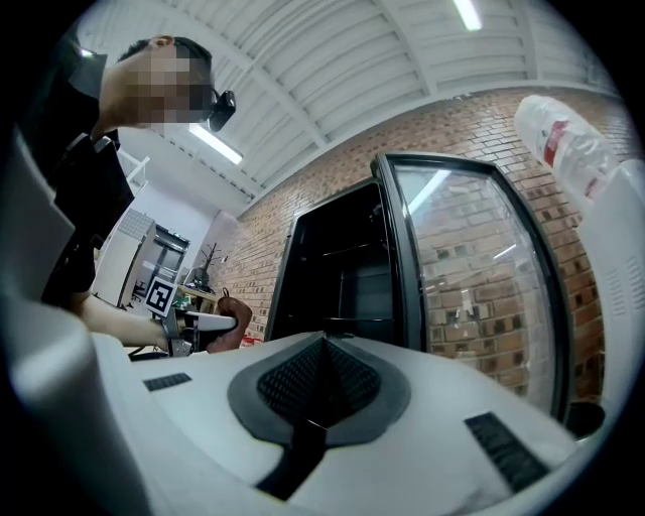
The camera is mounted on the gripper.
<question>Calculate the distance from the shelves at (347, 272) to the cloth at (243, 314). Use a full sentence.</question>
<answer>The cloth at (243, 314) lies at a distance from the shelves at (347, 272) of about 49 centimeters.</answer>
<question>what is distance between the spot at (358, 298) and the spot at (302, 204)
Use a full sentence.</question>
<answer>The spot at (302, 204) lies at a distance from the spot at (358, 298) of about 103 centimeters.</answer>
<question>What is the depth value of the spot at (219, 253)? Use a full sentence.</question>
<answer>The z-distance from the camera to the spot at (219, 253) is 265 centimeters.</answer>
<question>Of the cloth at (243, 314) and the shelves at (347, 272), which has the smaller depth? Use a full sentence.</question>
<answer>For the cloth at (243, 314) versus the shelves at (347, 272), closer to the camera is the cloth.</answer>
